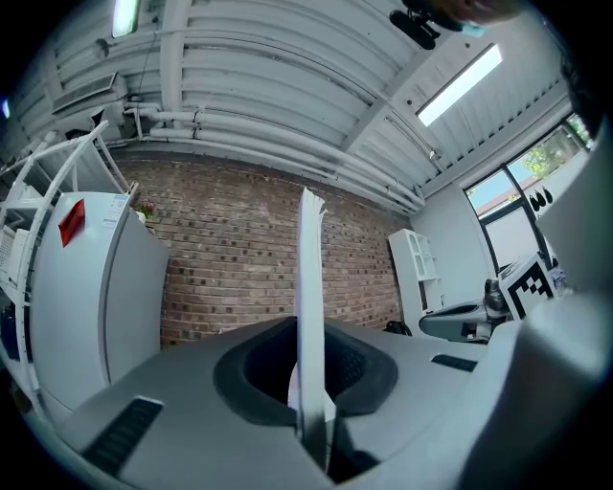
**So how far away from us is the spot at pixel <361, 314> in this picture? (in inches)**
49.7 inches

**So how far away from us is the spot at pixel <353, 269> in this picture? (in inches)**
55.5 inches

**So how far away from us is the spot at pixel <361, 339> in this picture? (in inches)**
2.7 inches

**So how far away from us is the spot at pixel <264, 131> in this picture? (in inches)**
39.8 inches

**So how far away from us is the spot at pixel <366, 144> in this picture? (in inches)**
60.6 inches

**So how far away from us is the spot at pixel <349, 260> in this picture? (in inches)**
55.9 inches

